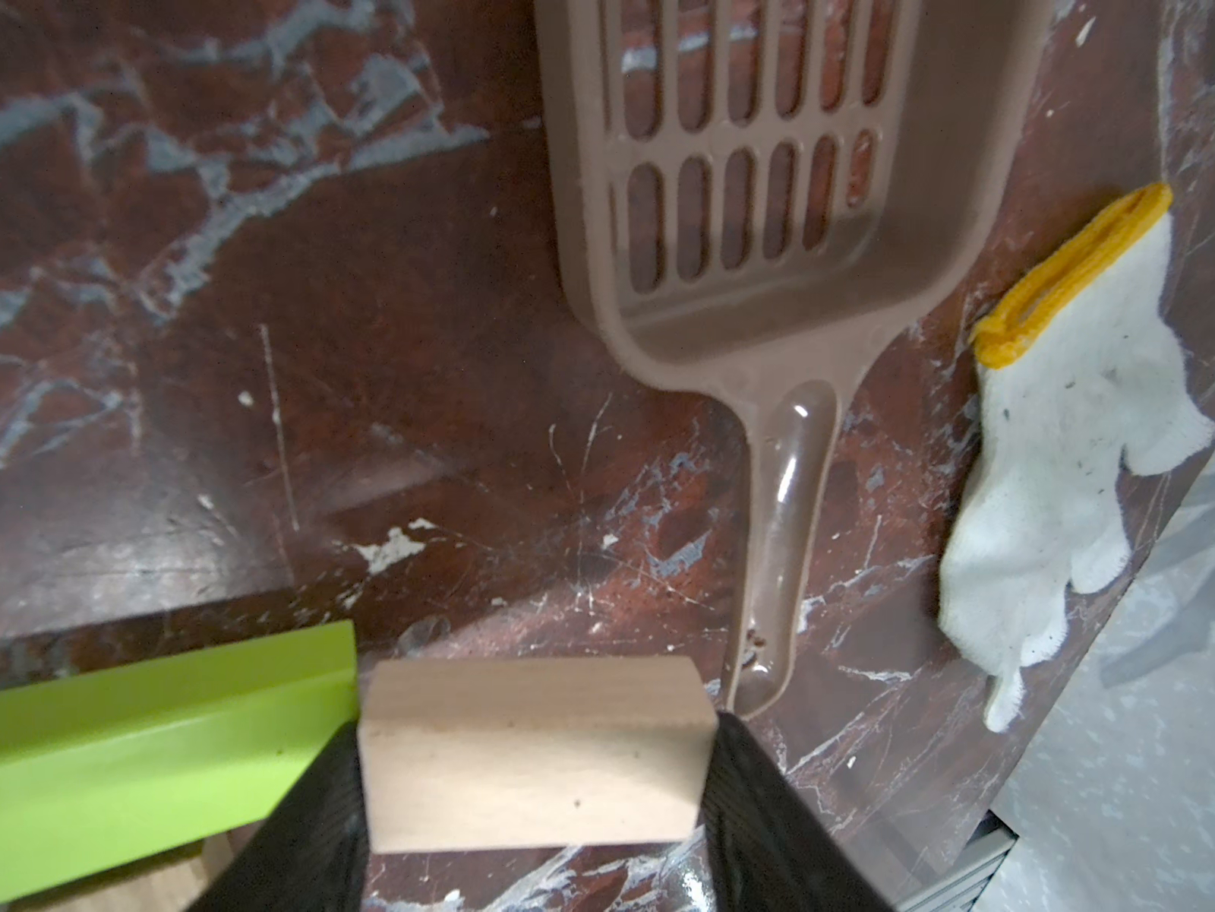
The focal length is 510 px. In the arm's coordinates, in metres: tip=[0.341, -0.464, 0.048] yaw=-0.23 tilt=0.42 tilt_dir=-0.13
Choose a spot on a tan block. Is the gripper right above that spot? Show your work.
Tan block: pixel (535, 751)
Where the gripper would land: (539, 743)
Error right in the picture ≈ -0.004 m
Error up in the picture ≈ 0.009 m
Picture right, in the arm's axes = (cos(yaw), sin(yaw)) = (cos(-0.23), sin(-0.23)) = (0.974, -0.228)
Picture up, in the arm's axes = (-sin(yaw), cos(yaw)) = (0.228, 0.974)
Move = error right × picture right + error up × picture up = -0.004 × (0.974, -0.228) + 0.009 × (0.228, 0.974) = (-0.002, 0.010) m
Target = tip + move = (0.341, -0.464) + (-0.002, 0.010) = (0.339, -0.454) m
Distance to move = √((-0.002)² + 0.010²) = 0.010 m
Lined up (within 0.02 m)? 0.010 < 0.02, so yes
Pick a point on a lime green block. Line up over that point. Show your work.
Lime green block: pixel (129, 751)
Where the gripper would land: (539, 743)
Error right in the picture ≈ -0.065 m
Error up in the picture ≈ 0.010 m
Picture right, in the arm's axes = (cos(yaw), sin(yaw)) = (cos(-0.23), sin(-0.23)) = (0.974, -0.228)
Picture up, in the arm's axes = (-sin(yaw), cos(yaw)) = (0.228, 0.974)
Move = error right × picture right + error up × picture up = -0.065 × (0.974, -0.228) + 0.010 × (0.228, 0.974) = (-0.061, 0.025) m
Target = tip + move = (0.341, -0.464) + (-0.061, 0.025) = (0.280, -0.439) m
Distance to move = √((-0.061)² + 0.025²) = 0.066 m
Lined up before moving (within 0.02 m)? 0.066 ≥ 0.02, so no
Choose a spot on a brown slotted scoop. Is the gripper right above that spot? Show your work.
Brown slotted scoop: pixel (759, 198)
Where the gripper would land: (539, 743)
Error right in the picture ≈ 0.060 m
Error up in the picture ≈ 0.086 m
Picture right, in the arm's axes = (cos(yaw), sin(yaw)) = (cos(-0.23), sin(-0.23)) = (0.974, -0.228)
Picture up, in the arm's axes = (-sin(yaw), cos(yaw)) = (0.228, 0.974)
Move = error right × picture right + error up × picture up = 0.060 × (0.974, -0.228) + 0.086 × (0.228, 0.974) = (0.078, 0.070) m
Target = tip + move = (0.341, -0.464) + (0.078, 0.070) = (0.419, -0.394) m
Distance to move = √(0.078² + 0.070²) = 0.105 m
Lined up (within 0.02 m)? 0.105 ≥ 0.02, so no
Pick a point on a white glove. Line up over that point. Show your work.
White glove: pixel (1076, 441)
Where the gripper would land: (539, 743)
Error right in the picture ≈ 0.205 m
Error up in the picture ≈ 0.016 m
Picture right, in the arm's axes = (cos(yaw), sin(yaw)) = (cos(-0.23), sin(-0.23)) = (0.974, -0.228)
Picture up, in the arm's axes = (-sin(yaw), cos(yaw)) = (0.228, 0.974)
Move = error right × picture right + error up × picture up = 0.205 × (0.974, -0.228) + 0.016 × (0.228, 0.974) = (0.203, -0.031) m
Target = tip + move = (0.341, -0.464) + (0.203, -0.031) = (0.544, -0.495) m
Distance to move = √(0.203² + (-0.031)²) = 0.205 m
Lined up before moving (within 0.02 m)? 0.205 ≥ 0.02, so no
